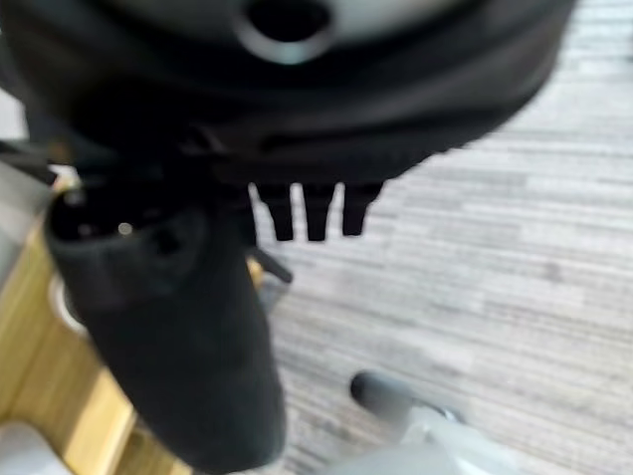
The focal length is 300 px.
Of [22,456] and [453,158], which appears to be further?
[453,158]

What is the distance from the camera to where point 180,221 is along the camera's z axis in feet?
0.217

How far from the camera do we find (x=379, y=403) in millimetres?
514

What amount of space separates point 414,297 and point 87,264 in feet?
1.840

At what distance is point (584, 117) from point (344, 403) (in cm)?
69.9

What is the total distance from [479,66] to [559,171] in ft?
2.176

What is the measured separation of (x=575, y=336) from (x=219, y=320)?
0.587 meters

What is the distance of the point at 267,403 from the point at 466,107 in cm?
9.6

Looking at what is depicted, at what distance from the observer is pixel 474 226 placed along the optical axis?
0.569 meters

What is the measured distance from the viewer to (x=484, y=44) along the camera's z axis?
4.6cm

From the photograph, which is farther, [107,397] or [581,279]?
[581,279]

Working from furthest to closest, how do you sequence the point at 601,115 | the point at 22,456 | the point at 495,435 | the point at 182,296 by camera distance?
the point at 601,115, the point at 495,435, the point at 22,456, the point at 182,296

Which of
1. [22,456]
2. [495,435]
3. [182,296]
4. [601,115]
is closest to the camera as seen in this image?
[182,296]

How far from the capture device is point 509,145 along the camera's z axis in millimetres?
605

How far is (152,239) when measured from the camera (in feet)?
0.207

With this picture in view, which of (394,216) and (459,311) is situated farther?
(394,216)

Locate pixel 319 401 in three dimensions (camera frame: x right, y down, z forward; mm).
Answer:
(6, 304, 548)

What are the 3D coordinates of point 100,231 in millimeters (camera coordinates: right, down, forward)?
(-48, -1, 67)

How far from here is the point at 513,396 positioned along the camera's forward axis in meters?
0.456

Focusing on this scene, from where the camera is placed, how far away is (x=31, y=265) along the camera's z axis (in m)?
0.444

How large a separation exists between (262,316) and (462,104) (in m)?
0.072

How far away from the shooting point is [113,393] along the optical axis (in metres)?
0.376

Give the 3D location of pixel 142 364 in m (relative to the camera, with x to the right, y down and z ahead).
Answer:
(-0.043, 0.032, 0.074)
